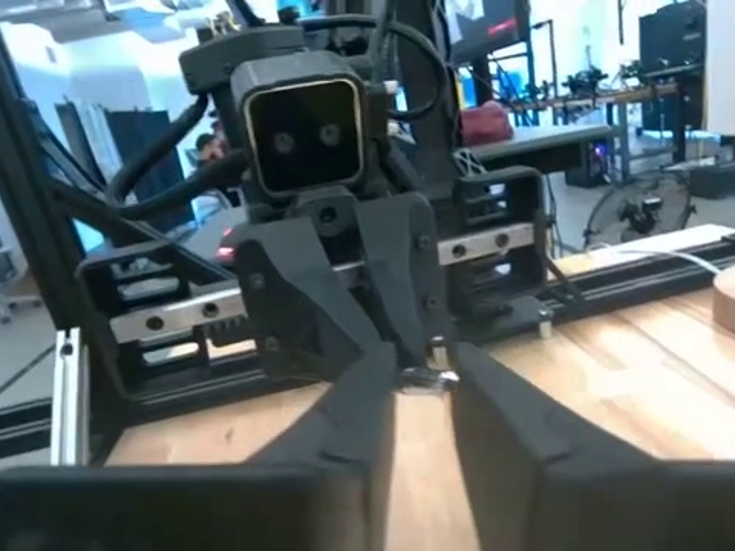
* **camera range to the point at [409, 515]:** 0.301 meters.
* **distance camera to the point at [111, 129]:** 4.708 meters.
* **extra depth of the point at [646, 32] over the point at [106, 456]:** 3.985 meters.
